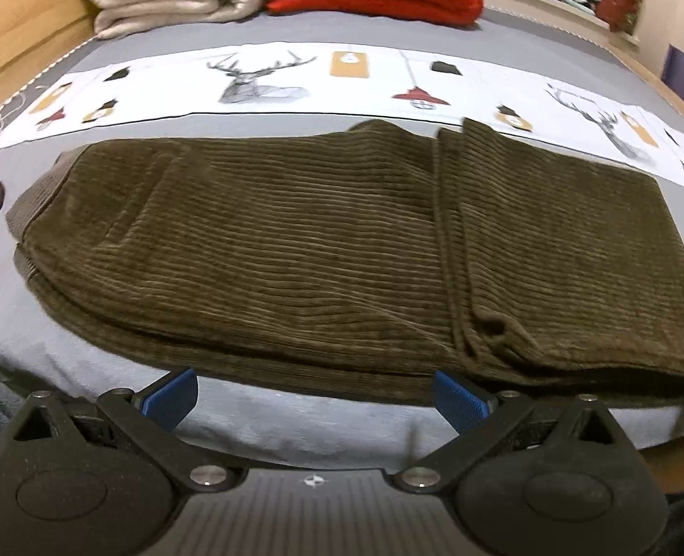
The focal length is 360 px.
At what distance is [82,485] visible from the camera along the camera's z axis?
4.5 centimetres

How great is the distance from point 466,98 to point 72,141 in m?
0.543

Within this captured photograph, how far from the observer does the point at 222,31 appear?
2.075ft

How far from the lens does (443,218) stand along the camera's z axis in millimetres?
255

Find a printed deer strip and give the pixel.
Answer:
[259,81]

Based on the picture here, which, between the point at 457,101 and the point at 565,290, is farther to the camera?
the point at 457,101

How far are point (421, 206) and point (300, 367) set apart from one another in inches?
6.08

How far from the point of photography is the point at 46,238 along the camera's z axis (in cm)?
19.8

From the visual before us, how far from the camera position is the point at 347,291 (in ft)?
0.723

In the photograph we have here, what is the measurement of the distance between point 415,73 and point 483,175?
12.22 inches

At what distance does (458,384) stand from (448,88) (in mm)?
466

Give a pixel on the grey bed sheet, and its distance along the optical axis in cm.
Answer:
(278, 419), 18.7 cm

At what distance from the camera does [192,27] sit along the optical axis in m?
0.676

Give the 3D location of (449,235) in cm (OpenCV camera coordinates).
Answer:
(7.5, -2.9, 24.3)

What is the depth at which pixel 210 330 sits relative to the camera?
0.619 feet

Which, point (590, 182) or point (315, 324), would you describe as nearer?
point (315, 324)

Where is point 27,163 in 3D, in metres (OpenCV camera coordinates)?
(-0.434, -0.164, 0.343)

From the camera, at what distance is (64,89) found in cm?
49.4

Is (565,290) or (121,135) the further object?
(121,135)
